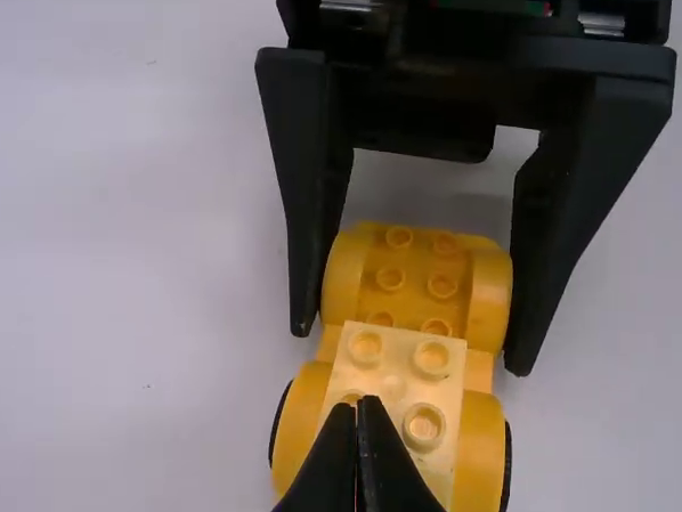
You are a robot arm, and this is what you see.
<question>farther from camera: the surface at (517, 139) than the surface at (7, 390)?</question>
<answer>yes</answer>
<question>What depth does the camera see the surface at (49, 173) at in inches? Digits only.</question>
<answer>8.3</answer>
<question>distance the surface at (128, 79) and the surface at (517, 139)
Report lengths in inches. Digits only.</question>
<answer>8.1</answer>
